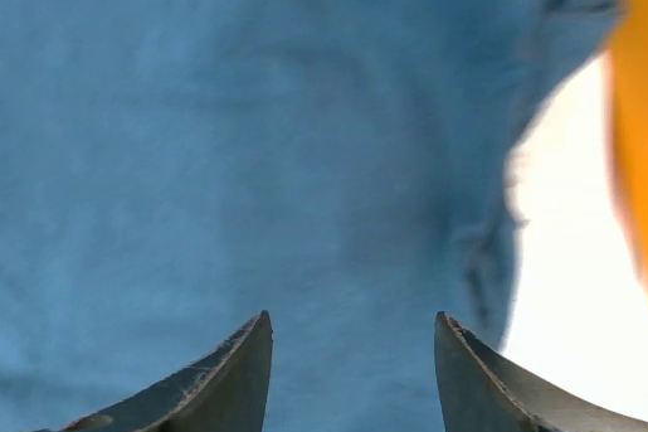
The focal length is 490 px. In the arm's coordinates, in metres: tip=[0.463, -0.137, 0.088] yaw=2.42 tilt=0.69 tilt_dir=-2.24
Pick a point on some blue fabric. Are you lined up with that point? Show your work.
Blue fabric: at (205, 142)
Going straight down, the gripper lands at: (360, 277)
Error right in the picture: about -0.067 m
Error up in the picture: about 0.060 m
Picture right, in the arm's axes = (cos(yaw), sin(yaw)) = (cos(2.42), sin(2.42)) = (-0.751, 0.661)
Picture up, in the arm's axes = (-sin(yaw), cos(yaw)) = (-0.661, -0.751)
Move = error right * picture right + error up * picture up = -0.067 * (-0.751, 0.661) + 0.060 * (-0.661, -0.751) = (0.011, -0.089) m
Goal = tip + move = (0.463, -0.137) + (0.011, -0.089) = (0.474, -0.226) m
Length of the move = sqrt(0.011^2 + (-0.089)^2) = 0.090 m
Lined up (within 0.02 m)? 0.090 >= 0.02, so no
